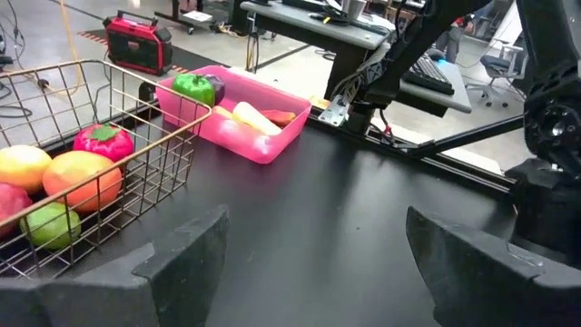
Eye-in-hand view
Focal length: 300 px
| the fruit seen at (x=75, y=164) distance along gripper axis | 21.0cm |
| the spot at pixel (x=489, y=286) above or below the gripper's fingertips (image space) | below |
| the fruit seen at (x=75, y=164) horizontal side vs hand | left |
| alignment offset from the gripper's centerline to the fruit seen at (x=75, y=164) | 25.5cm to the left, 5.5cm down |
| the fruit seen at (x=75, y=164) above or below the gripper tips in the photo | above |
